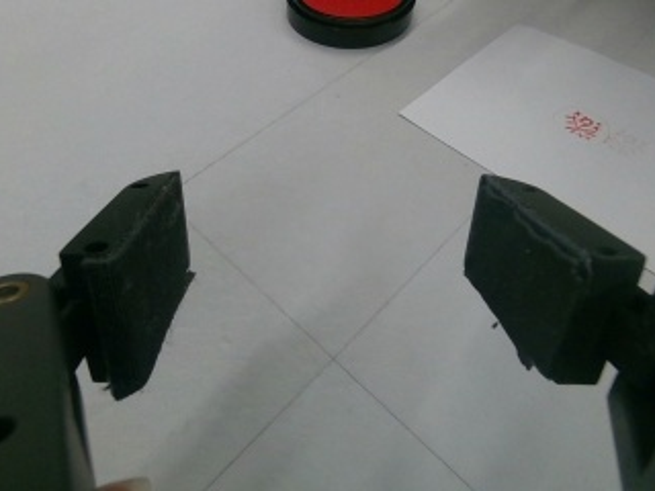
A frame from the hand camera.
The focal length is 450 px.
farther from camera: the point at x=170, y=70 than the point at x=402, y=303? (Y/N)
Y.
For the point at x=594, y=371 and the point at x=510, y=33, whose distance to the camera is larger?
The point at x=510, y=33.
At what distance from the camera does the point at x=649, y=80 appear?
About 22.2 cm.
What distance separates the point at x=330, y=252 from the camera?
About 16.3 cm.
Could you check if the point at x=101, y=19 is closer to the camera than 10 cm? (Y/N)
N.
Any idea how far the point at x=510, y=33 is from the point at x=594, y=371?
About 21.3 cm.
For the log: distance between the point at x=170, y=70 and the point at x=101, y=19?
About 6.5 cm.
